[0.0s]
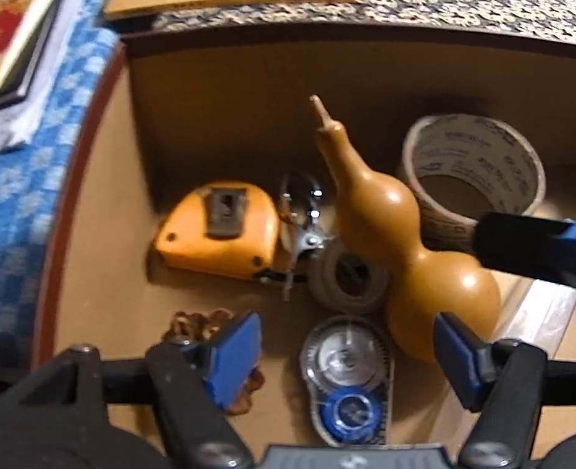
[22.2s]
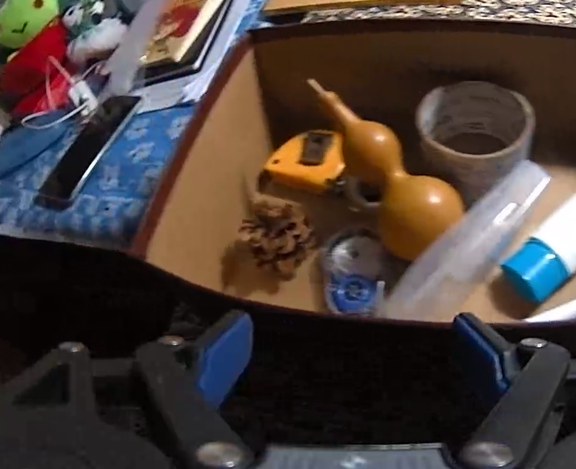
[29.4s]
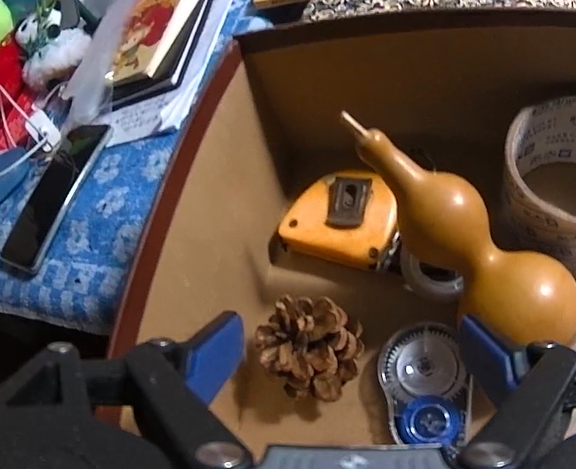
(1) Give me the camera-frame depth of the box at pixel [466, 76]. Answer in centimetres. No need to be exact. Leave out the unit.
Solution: 21
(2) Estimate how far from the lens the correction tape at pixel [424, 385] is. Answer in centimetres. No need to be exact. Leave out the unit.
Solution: 20
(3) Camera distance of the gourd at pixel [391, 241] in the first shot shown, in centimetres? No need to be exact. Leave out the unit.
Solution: 19
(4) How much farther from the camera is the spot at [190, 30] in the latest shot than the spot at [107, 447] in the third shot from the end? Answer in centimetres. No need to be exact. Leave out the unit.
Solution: 39
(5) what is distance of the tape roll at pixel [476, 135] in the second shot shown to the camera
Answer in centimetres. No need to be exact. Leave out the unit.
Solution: 35
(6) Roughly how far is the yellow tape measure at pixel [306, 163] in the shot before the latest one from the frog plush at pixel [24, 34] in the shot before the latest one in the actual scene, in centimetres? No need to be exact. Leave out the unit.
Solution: 59
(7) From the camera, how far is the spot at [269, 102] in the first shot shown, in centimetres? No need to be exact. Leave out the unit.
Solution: 24
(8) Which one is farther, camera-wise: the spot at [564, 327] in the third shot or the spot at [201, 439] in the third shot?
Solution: spot at [564, 327] in the third shot
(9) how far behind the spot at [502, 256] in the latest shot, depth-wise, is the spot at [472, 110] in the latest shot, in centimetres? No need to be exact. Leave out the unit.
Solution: 4
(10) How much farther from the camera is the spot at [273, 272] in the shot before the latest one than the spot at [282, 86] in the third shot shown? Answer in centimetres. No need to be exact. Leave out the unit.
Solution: 9
